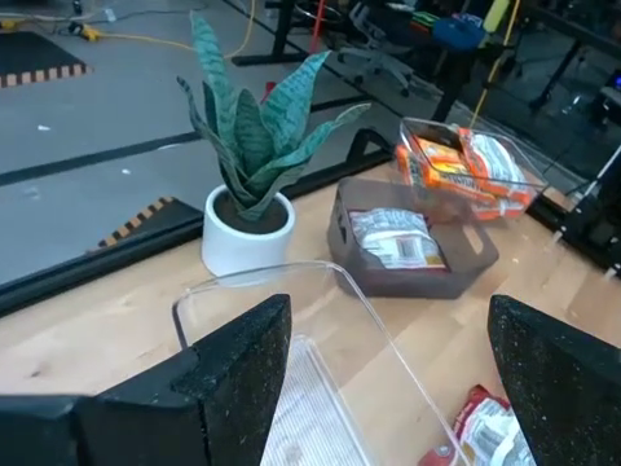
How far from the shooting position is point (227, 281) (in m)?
0.42

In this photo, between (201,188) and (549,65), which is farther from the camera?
(549,65)

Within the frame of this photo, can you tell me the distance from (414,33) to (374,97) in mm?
1145

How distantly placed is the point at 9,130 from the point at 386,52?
2683 mm

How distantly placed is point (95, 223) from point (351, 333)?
1429 mm

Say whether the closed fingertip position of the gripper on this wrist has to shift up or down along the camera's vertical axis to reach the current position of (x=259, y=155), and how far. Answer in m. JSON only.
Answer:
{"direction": "up", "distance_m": 0.094}

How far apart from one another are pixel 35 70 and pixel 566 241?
2510 millimetres

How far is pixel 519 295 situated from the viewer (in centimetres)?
58.5

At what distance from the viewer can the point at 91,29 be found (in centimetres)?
266.0

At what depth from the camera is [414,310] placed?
51.6cm

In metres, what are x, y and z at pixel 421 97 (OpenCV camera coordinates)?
(0.925, -1.126, 3.418)

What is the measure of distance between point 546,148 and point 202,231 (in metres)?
3.42

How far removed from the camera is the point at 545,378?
7.5 cm

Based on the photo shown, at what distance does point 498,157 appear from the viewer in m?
0.67

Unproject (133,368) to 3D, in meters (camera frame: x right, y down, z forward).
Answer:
(-0.155, 0.120, 0.383)

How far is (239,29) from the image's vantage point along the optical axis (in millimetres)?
3349

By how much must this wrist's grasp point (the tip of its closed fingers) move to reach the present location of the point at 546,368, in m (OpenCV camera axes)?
(0.024, 0.006, -0.033)

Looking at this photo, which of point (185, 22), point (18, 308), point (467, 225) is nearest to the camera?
point (18, 308)

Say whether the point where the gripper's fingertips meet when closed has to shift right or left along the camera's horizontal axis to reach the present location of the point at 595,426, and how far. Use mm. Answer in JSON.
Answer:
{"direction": "right", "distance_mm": 25}

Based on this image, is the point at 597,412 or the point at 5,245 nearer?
the point at 597,412

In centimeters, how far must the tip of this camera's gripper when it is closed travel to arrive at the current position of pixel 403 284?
41.0

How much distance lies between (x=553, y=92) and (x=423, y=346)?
3.64 m

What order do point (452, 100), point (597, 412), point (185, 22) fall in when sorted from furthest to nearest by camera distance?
1. point (185, 22)
2. point (452, 100)
3. point (597, 412)

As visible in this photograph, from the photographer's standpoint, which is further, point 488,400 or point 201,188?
point 201,188

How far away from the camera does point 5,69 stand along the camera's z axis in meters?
2.16

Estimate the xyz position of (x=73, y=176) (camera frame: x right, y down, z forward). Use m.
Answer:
(-0.944, -0.225, 1.762)

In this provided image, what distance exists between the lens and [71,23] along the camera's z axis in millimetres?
2599
